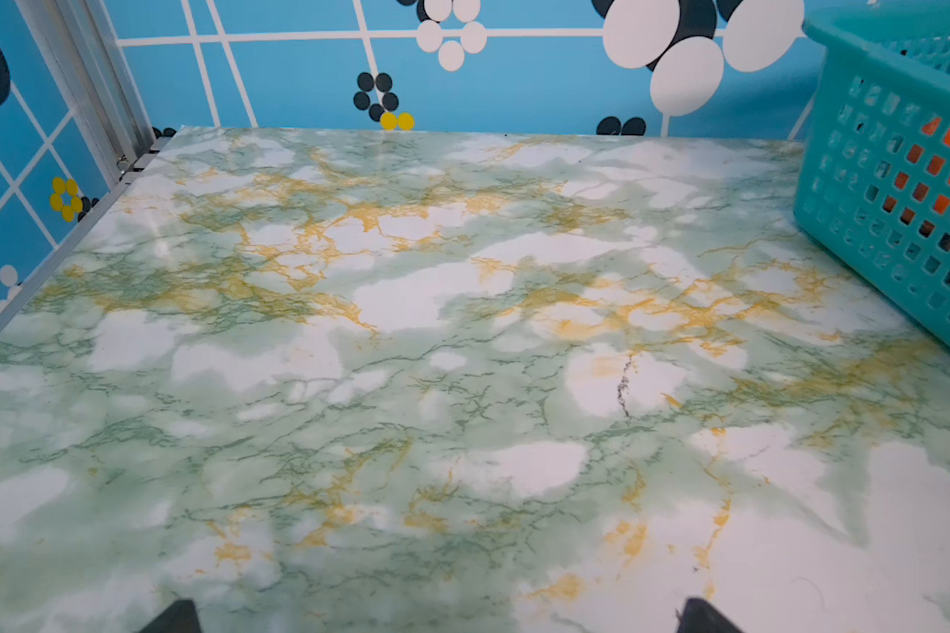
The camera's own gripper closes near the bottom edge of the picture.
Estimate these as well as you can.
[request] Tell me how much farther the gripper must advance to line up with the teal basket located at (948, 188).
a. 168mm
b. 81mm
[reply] a
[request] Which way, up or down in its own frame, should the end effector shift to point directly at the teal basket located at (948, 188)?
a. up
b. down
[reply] a
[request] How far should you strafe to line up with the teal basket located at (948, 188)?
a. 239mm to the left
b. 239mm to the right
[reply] b
